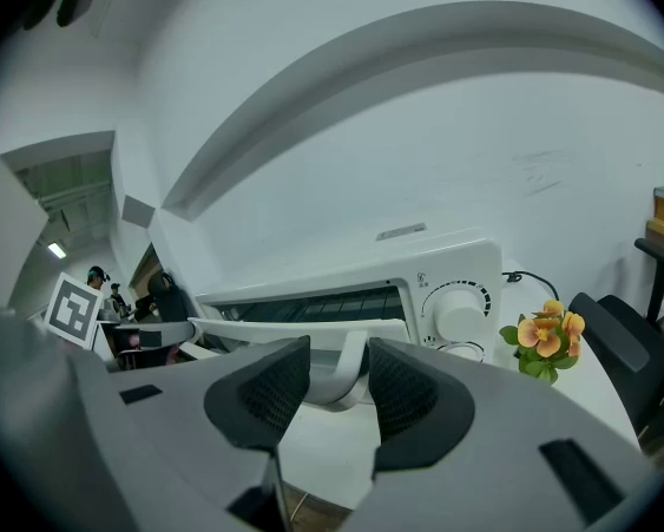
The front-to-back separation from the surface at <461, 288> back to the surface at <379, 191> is 15.9 inches.
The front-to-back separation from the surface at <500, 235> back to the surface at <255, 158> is 8.2 inches.
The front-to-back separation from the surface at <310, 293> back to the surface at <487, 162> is 7.3 inches.
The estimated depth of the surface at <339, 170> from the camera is 20.9 inches.
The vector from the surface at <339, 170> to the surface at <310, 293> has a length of 19.6 inches.
